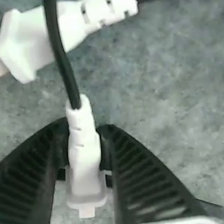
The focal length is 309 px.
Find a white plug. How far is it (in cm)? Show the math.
Position in the image: (82, 173)
Edge pixels: (68, 156), (100, 155)
Size in pixels = sqrt((100 - 68)**2 + (156 - 155)**2) = 32 px
True size ~ 1.1 cm
Depth = focal length * true size / size in pixels = 309 * 1.1 / 32 = 10.6 cm
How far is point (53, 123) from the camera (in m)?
0.119
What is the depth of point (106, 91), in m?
0.116
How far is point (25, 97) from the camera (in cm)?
11.6
